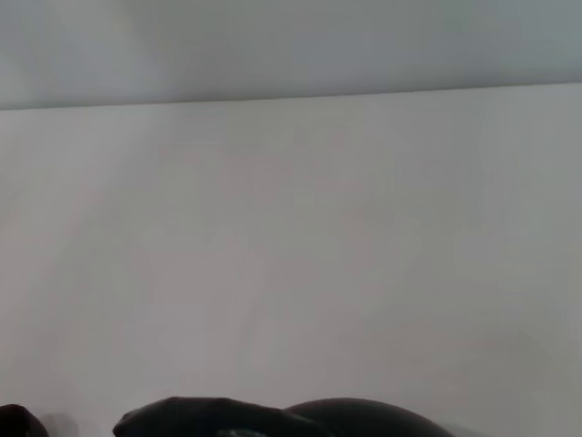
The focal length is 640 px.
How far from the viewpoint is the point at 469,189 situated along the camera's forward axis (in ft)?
1.262

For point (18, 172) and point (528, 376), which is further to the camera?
point (18, 172)

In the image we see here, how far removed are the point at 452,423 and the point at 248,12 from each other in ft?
1.063

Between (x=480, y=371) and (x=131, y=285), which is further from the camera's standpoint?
(x=131, y=285)

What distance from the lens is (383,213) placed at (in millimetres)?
398

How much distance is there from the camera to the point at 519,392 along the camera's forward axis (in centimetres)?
29.3

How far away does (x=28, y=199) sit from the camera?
0.567 meters

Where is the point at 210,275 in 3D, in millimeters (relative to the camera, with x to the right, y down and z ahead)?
(-52, 37, 419)

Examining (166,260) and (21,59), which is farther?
(21,59)

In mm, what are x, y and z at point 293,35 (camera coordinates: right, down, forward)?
(2, -136, 481)

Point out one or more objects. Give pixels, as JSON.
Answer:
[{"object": "handle", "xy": [220, 432]}]

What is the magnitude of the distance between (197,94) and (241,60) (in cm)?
7.1

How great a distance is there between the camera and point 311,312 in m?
0.367

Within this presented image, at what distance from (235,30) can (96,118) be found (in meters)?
0.192

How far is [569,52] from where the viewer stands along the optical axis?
413mm

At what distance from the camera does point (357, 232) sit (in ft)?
1.296

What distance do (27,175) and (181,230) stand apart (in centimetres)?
21.8

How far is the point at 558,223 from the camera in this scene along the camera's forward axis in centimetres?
34.5
